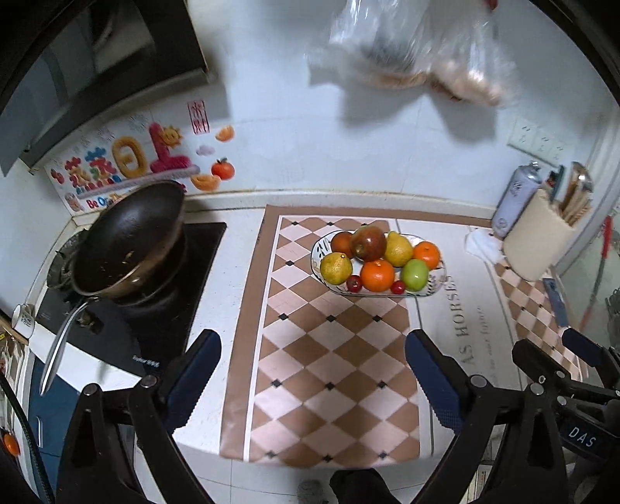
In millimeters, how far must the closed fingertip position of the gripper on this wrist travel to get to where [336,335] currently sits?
283

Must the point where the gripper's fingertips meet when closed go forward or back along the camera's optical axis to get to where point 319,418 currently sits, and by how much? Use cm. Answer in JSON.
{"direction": "forward", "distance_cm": 17.7}

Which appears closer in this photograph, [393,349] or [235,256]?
[393,349]

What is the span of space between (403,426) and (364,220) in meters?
0.461

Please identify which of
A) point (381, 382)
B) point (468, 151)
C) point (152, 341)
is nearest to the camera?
point (381, 382)

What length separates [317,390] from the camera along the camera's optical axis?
0.336m

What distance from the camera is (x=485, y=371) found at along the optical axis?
32.6cm

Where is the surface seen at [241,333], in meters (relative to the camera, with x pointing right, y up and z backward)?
(-0.124, -0.124, -0.398)

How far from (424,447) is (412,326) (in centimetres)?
22.3

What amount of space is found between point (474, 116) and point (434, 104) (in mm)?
111

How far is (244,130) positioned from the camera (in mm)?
449

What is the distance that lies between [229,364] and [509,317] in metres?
0.589

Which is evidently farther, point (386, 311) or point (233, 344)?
point (386, 311)

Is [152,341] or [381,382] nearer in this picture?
[381,382]

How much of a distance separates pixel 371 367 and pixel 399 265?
202 mm

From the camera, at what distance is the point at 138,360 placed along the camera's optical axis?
0.345 m

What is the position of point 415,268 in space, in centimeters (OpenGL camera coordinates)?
(18.7, -1.0, -40.2)

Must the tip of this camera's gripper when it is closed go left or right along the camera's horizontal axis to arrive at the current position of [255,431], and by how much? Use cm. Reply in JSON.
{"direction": "left", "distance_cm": 8.6}

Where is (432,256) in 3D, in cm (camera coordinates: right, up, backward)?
(24.0, 1.3, -43.1)

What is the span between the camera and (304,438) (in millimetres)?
287

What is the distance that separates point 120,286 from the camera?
0.294m

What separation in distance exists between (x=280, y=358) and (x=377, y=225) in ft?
1.253

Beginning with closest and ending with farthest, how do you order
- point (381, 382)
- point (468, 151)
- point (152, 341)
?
point (381, 382) → point (152, 341) → point (468, 151)

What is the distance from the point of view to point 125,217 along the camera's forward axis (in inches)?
17.72

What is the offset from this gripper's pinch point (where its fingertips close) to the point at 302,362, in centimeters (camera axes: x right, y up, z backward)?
(-1.5, -12.7, -23.6)

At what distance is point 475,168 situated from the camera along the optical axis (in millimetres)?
473

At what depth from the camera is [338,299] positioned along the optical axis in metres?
0.440
